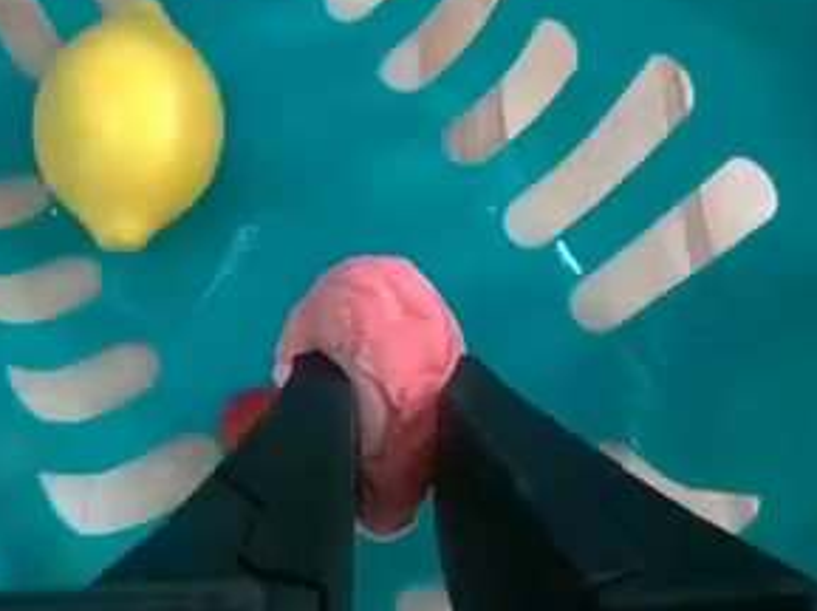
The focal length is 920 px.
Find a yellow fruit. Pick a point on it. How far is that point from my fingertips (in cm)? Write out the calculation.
Where the fingertips would meet: at (417, 393), depth ~ 10.9 cm
Yellow fruit: at (131, 94), depth ~ 20.1 cm
Ahead = object depth - fingertip depth = 20.1 - 10.9 = 9.2 cm
Right of the fingertips ~ -5.4 cm
Down from the fingertips ~ -5.0 cm
Total distance = sqrt(ahead**2 + right**2 + down**2) = sqrt(9.2**2 + (-5.4)**2 + (-5.0)**2) = 11.8 cm
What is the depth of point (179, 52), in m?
0.210
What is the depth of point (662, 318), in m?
0.212
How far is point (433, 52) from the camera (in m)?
0.242
